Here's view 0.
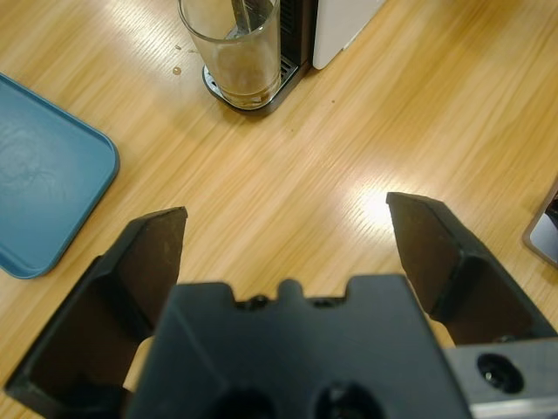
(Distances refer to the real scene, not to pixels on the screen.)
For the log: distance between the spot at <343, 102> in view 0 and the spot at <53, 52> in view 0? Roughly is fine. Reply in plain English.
A straight line from the spot at <343, 102> in view 0 to the spot at <53, 52> in view 0 would be 349 millimeters long.
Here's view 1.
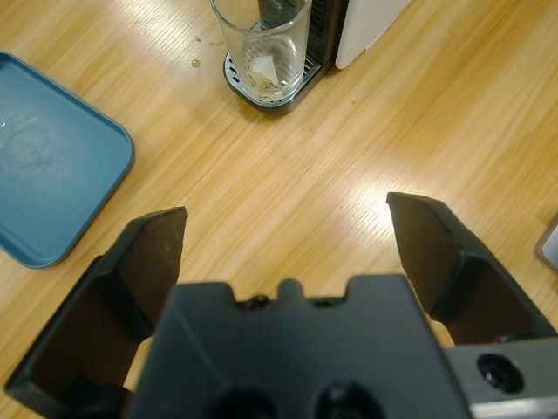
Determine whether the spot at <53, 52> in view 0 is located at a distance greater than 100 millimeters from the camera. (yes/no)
yes
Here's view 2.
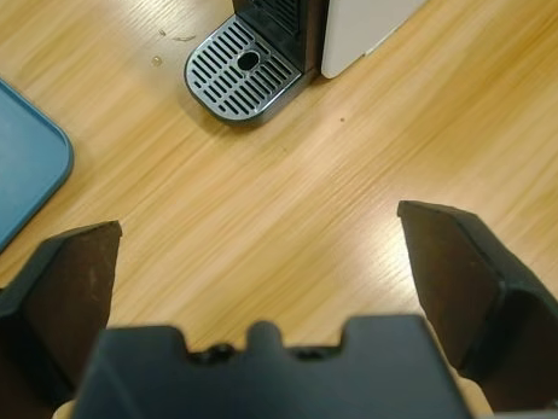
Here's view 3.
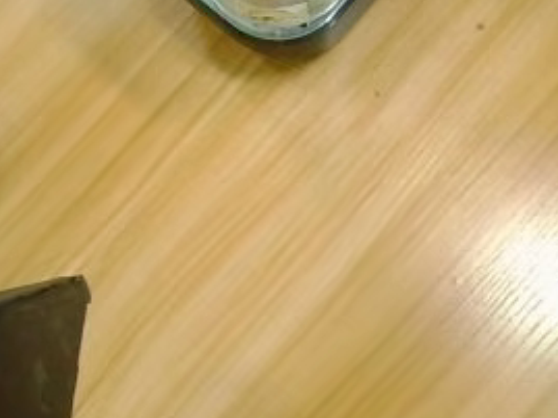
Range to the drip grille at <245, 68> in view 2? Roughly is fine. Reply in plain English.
Judging by eye, the drip grille at <245, 68> in view 2 is 313 millimeters from the camera.
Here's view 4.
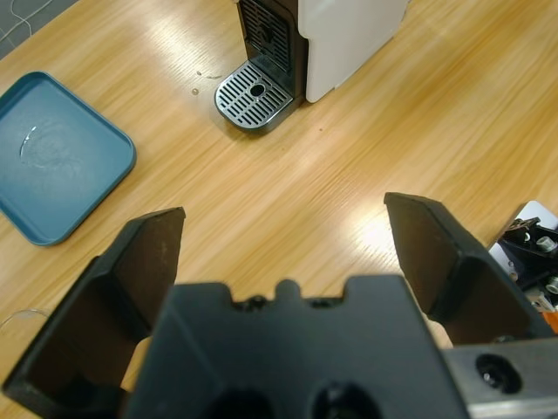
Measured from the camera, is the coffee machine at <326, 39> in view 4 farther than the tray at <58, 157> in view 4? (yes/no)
no
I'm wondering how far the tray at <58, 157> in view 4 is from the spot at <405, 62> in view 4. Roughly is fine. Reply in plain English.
The distance separating the spot at <405, 62> in view 4 and the tray at <58, 157> in view 4 is roughly 485 millimeters.
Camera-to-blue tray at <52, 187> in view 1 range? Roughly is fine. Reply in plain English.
Seen from the camera, the blue tray at <52, 187> in view 1 lies at a depth of 271 millimeters.
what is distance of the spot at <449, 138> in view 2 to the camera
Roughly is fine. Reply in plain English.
The camera sees the spot at <449, 138> in view 2 at a depth of 315 millimeters.
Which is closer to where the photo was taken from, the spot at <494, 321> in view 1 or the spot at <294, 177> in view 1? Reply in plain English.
Of the spot at <294, 177> in view 1 and the spot at <494, 321> in view 1, the one nearer the lens is the spot at <494, 321> in view 1.
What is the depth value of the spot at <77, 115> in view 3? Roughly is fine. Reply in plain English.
In camera coordinates, the spot at <77, 115> in view 3 has a depth of 292 millimeters.
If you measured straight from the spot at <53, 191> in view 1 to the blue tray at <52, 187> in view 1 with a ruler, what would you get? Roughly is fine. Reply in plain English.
The vector from the spot at <53, 191> in view 1 to the blue tray at <52, 187> in view 1 has a length of 5 millimeters.
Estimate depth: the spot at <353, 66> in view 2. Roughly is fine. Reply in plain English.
In camera coordinates, the spot at <353, 66> in view 2 has a depth of 336 millimeters.
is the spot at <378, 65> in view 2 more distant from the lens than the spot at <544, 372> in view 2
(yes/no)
yes
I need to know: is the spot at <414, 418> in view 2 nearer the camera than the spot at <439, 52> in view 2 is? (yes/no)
yes
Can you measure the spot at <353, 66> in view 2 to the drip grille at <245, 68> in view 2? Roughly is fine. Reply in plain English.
Going straight from the spot at <353, 66> in view 2 to the drip grille at <245, 68> in view 2 covers 96 millimeters.
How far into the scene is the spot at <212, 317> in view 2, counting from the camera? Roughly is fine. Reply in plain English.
The range from the camera to the spot at <212, 317> in view 2 is 279 millimeters.
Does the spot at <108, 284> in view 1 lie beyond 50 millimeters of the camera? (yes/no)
yes
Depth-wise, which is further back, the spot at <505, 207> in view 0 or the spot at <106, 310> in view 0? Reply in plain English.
Seen from the camera, of the spot at <505, 207> in view 0 and the spot at <106, 310> in view 0 the further one is the spot at <505, 207> in view 0.
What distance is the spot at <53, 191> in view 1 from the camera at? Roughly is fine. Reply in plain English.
From the lens, the spot at <53, 191> in view 1 is about 270 millimeters away.
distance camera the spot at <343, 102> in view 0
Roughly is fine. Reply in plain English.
The depth of the spot at <343, 102> in view 0 is 284 millimeters.
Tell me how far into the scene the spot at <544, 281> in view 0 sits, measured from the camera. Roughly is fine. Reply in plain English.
The spot at <544, 281> in view 0 sits 254 millimeters from the camera.
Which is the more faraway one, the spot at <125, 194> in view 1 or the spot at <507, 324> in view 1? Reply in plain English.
In terms of distance to the camera, between the spot at <125, 194> in view 1 and the spot at <507, 324> in view 1 the larger belongs to the spot at <125, 194> in view 1.
